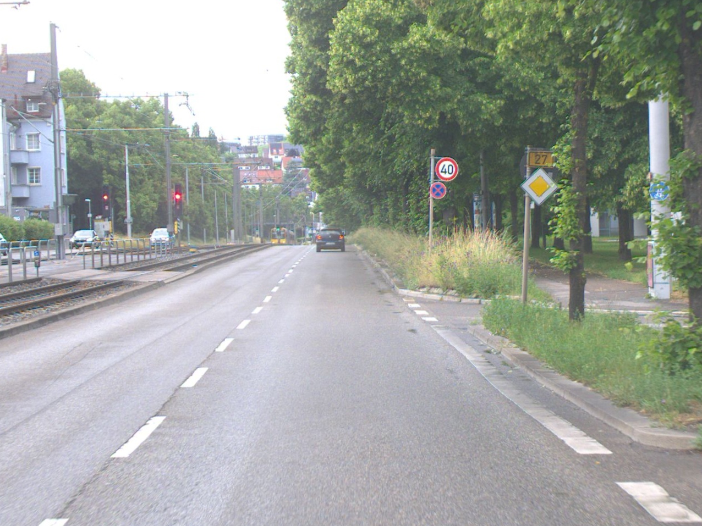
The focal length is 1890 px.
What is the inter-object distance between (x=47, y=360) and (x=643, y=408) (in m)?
8.54

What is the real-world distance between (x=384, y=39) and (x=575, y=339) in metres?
30.5

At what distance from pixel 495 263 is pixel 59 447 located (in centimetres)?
2871

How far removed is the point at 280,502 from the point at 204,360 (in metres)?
11.2

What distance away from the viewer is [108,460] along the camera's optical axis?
483 inches

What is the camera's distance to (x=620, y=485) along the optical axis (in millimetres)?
11009

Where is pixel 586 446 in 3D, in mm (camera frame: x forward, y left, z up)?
(13208, -1653, -1279)

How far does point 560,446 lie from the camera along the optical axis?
43.9ft

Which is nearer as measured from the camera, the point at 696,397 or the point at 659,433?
the point at 659,433

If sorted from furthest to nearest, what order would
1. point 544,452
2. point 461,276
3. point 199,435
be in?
point 461,276 → point 199,435 → point 544,452

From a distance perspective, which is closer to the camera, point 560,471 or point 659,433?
point 560,471

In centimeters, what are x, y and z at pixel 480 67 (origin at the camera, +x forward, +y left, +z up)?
(5327, -364, 548)

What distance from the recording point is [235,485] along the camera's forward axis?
1106cm

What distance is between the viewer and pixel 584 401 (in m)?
16.8

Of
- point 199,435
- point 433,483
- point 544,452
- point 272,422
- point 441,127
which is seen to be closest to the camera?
point 433,483

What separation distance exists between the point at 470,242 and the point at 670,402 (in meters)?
31.7

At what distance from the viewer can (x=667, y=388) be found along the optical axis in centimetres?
1480

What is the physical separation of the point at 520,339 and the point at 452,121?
1135 inches

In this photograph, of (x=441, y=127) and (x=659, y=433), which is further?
(x=441, y=127)

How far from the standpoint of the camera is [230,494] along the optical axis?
10.9 m

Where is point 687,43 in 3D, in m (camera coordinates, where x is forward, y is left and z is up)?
(16.34, -2.92, 1.90)

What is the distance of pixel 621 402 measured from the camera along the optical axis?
52.3 ft

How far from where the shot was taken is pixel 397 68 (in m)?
50.0
